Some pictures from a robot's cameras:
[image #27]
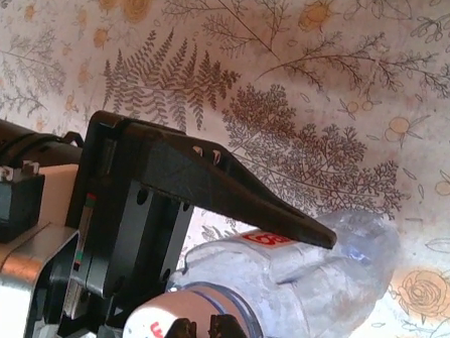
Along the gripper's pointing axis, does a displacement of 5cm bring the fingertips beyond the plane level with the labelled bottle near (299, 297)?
yes
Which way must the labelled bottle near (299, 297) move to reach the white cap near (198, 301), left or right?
left
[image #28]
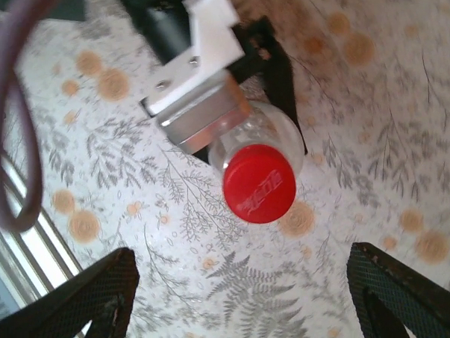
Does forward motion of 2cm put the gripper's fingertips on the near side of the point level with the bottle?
yes
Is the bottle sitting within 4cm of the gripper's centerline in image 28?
yes
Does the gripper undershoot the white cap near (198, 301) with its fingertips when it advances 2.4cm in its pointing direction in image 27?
no
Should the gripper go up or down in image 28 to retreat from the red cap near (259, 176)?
down
